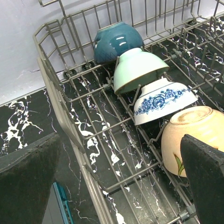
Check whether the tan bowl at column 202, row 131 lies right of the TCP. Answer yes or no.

Yes

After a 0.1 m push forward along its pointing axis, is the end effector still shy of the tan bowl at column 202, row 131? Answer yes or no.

No

